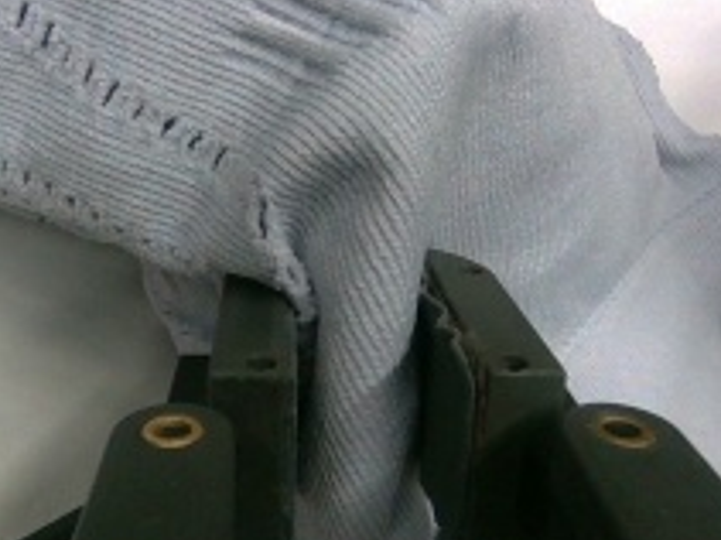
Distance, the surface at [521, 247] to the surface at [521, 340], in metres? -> I'd say 0.036 m.
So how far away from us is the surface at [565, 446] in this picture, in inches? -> It's about 2.8 in away.
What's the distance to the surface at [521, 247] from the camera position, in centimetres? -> Looks like 11.8 cm.
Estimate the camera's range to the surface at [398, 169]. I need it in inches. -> 3.6 in, roughly.
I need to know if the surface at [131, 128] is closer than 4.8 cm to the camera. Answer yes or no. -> No
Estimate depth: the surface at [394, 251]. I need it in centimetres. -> 9.1 cm from the camera.
